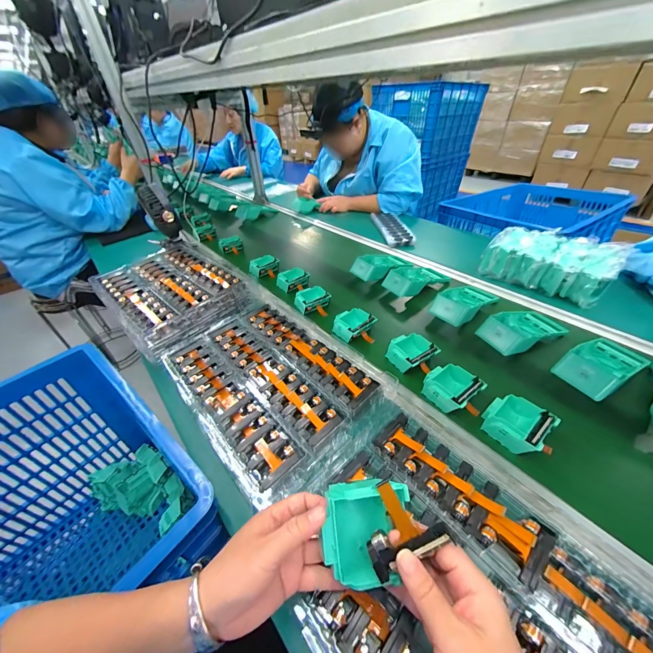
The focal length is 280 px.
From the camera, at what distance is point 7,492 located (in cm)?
56.1

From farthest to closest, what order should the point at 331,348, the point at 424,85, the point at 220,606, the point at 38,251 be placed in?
the point at 424,85, the point at 38,251, the point at 331,348, the point at 220,606

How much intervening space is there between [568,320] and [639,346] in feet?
0.412

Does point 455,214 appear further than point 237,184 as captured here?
No

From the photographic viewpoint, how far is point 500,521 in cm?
32.1

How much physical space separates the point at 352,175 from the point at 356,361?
3.428 ft

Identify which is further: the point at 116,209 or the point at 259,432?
the point at 116,209

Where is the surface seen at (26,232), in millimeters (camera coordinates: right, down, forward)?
(-1154, -361, 1080)

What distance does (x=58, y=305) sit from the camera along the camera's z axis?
1319mm

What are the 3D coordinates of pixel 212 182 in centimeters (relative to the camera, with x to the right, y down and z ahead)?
(-66.5, -83.9, 164.1)

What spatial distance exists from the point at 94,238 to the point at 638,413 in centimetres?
177.8

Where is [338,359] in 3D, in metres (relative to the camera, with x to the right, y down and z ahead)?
(0.023, 0.061, 0.515)

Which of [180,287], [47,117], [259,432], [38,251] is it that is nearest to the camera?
[259,432]

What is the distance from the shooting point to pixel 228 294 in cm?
64.7

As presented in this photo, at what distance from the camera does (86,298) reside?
4.402ft

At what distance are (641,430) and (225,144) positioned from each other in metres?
2.447

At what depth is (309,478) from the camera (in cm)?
37.9

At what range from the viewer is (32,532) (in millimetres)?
627

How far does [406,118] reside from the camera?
1.847 meters

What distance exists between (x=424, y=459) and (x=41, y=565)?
0.911m

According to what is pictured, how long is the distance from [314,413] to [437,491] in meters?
0.192

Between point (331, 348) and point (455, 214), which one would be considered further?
point (455, 214)

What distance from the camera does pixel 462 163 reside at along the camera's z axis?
7.364ft
